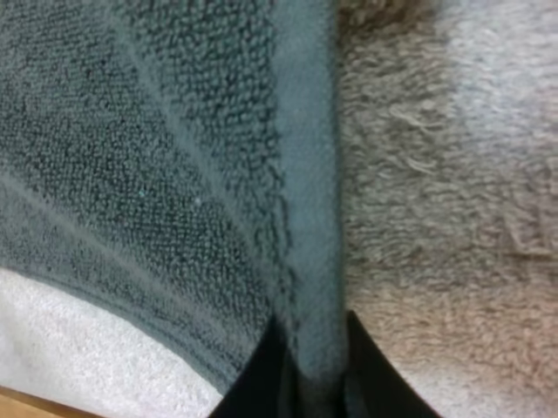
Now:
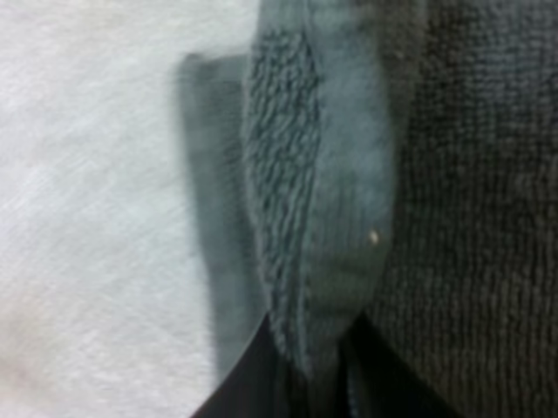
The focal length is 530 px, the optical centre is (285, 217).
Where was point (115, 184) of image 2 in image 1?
out of view
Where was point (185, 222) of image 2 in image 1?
out of view
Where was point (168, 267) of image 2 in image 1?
out of view
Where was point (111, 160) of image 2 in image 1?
out of view
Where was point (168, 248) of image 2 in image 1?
out of view
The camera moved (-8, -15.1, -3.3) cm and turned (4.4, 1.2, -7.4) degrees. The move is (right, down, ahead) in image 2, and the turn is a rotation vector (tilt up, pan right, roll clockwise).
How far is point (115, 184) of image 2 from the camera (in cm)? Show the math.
Same point in image 1: out of view, so can't triangulate
Estimated depth: about 23.2 cm
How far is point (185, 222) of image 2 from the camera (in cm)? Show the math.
Same point in image 1: out of view, so can't triangulate
Estimated depth: about 21.1 cm
